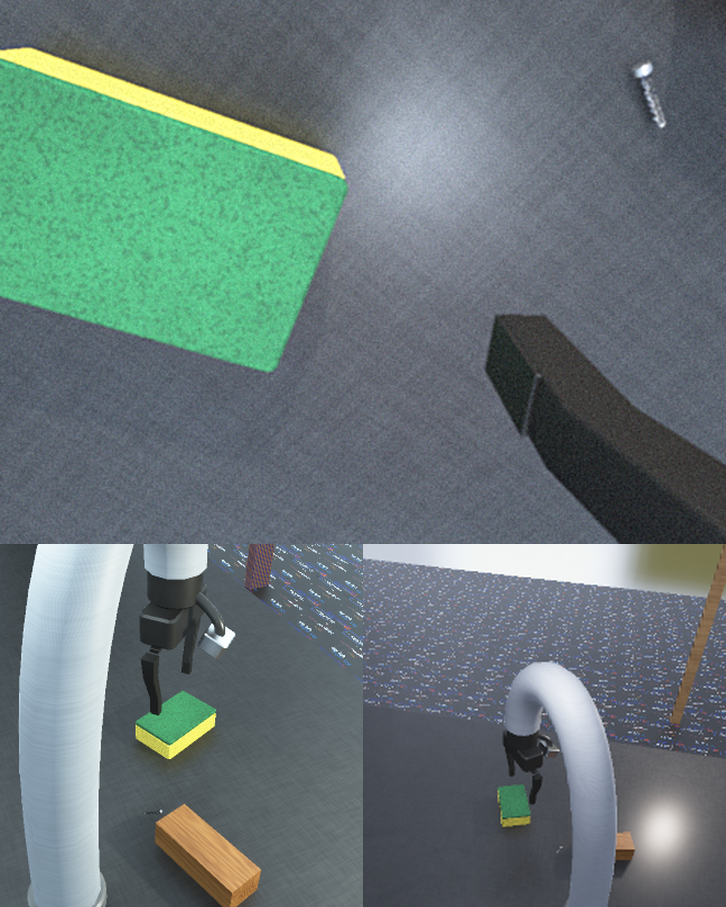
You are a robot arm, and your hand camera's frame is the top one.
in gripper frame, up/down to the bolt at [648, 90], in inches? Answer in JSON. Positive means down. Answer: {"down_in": -1.3}
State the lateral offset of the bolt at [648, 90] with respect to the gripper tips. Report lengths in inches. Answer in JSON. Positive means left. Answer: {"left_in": -5.1}
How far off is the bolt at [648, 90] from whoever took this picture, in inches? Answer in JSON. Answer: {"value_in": 7.5}
